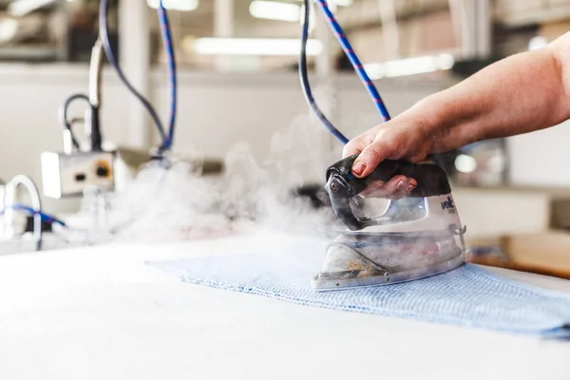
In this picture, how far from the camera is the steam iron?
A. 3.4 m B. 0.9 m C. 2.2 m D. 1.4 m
D.

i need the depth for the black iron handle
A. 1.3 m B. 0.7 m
A.

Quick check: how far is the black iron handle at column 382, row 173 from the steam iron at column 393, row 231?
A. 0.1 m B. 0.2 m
A.

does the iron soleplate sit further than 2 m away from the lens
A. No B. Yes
A.

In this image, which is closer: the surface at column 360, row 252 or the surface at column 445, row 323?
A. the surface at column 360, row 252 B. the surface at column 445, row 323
B.

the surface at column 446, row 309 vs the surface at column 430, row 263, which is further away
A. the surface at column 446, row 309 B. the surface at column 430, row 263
B.

